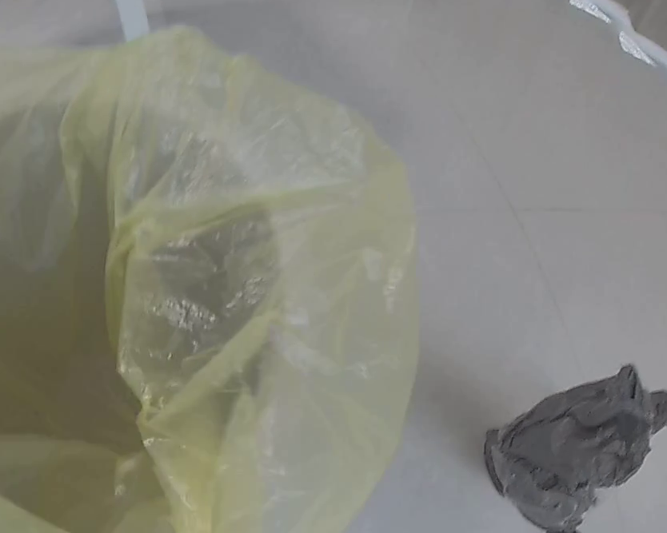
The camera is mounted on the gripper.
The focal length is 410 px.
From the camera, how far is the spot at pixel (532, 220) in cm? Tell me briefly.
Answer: 49.3 centimeters from the camera.
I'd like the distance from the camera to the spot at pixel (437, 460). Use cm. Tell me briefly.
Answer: Roughly 32.3 centimeters from the viewpoint.
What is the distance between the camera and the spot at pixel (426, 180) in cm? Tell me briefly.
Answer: 49.9 centimeters.
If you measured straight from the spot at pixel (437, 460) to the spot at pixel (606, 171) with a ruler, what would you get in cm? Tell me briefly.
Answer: Best guess: 51.1 centimeters.
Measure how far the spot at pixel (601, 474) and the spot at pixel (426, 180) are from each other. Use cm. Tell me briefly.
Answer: They're about 36.5 centimeters apart.
